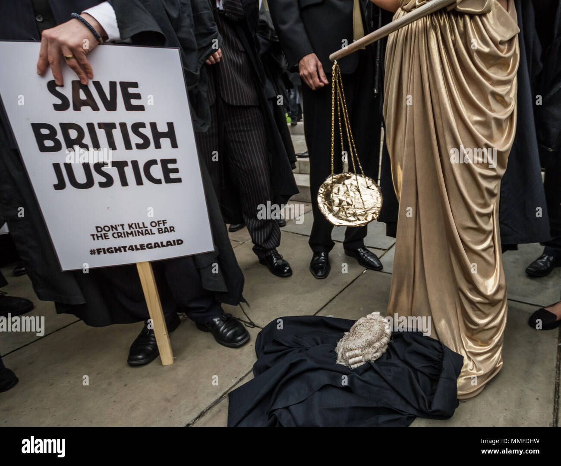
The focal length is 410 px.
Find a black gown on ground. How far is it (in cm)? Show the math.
Pixel: (338, 386)
Opposite edges: (229, 395), (456, 378)
Span in the image = √((456 − 229)² + (395 − 378)²) = 228 px
Actual span ≈ 63.9 cm
Distance = focal length × actual span / span in the image = 410 × 63.9 / 228 = 114.9 cm
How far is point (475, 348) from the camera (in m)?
1.175
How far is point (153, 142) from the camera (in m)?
1.194
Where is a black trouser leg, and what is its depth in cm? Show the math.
Pixel: (323, 147)
Opposite edges: (326, 251), (363, 60)
Span in the image = √((363 − 326)² + (251 − 60)²) = 195 px
Actual span ≈ 82.6 cm
Distance = focal length × actual span / span in the image = 410 × 82.6 / 195 = 173.7 cm
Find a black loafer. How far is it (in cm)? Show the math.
Pixel: (147, 345)
Opposite edges: (128, 364), (177, 316)
Span in the image = √((177 − 128)² + (364 − 316)²) = 69 px
Actual span ≈ 23.8 cm
Distance = focal length × actual span / span in the image = 410 × 23.8 / 69 = 141.4 cm
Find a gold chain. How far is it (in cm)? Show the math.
Pixel: (345, 119)
Opposite edges: (333, 63), (354, 172)
Span in the image = √((354 − 333)² + (172 − 63)²) = 111 px
Actual span ≈ 39.2 cm
Distance = focal length × actual span / span in the image = 410 × 39.2 / 111 = 144.8 cm
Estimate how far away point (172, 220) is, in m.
1.258
